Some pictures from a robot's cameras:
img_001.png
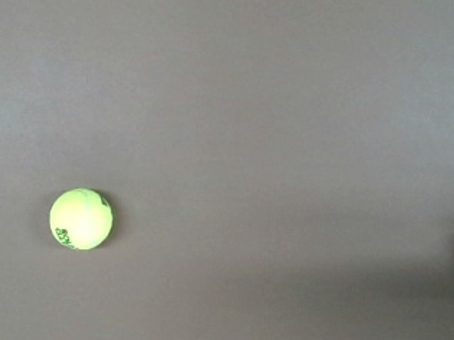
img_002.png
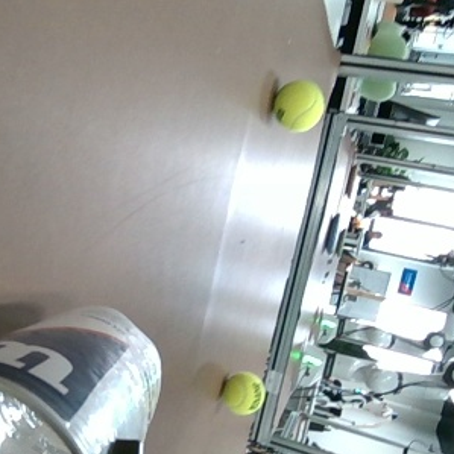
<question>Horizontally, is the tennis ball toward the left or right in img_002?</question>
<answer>Right</answer>
